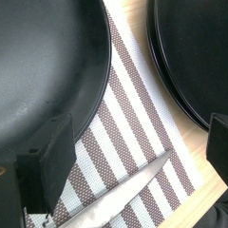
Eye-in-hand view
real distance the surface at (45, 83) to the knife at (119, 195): 10.7 centimeters
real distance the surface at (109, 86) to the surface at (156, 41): 5.6 centimeters
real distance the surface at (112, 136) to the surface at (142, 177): 4.7 centimeters
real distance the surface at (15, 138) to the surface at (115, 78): 9.6 centimeters
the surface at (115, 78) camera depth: 18.8 centimeters
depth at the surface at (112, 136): 17.9 centimeters
